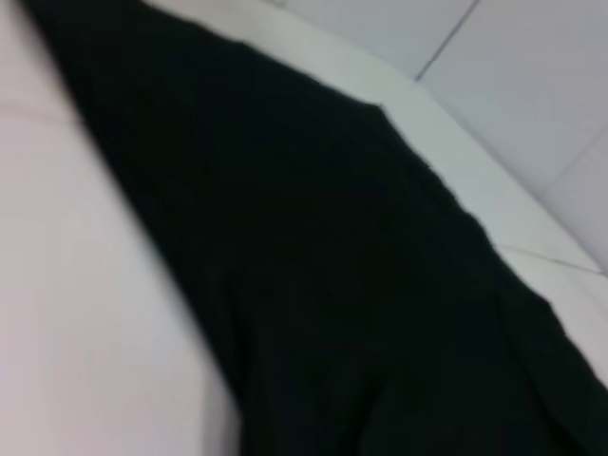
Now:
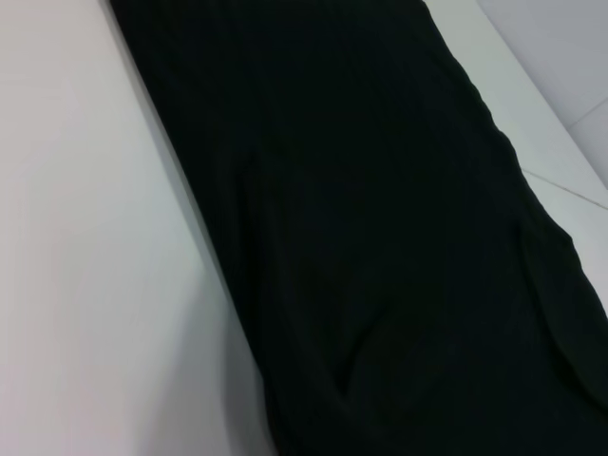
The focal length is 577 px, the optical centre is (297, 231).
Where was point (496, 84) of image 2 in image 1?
[464, 165]
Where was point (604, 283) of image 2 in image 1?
[591, 343]
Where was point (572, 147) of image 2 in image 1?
[545, 216]
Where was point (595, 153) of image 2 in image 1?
[568, 219]
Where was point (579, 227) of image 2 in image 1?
[559, 291]
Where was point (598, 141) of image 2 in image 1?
[569, 207]
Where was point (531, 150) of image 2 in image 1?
[504, 223]
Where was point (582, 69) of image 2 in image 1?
[544, 143]
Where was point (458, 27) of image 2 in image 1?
[422, 118]
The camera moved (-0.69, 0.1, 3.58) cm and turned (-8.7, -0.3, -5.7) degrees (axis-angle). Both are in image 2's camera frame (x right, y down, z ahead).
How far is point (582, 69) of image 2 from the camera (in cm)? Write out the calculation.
Match in image 1: (544, 143)
Lens distortion: small
Without the rotation = (544, 143) rotated by (8.7, 0.3, 5.7) degrees = (568, 77)
Disparity in x = 568 - 582 = -14 px
Pixels from centre = 568 - 297 = 271 px
Depth = (focal length * move right - pixels from centre * move ahead) / disparity = (577 * (-0.69) - 271 * 3.58) / (-14) = (-398.13 - 970.18) / (-14) = -1368.31 / (-14) = 97.7 cm
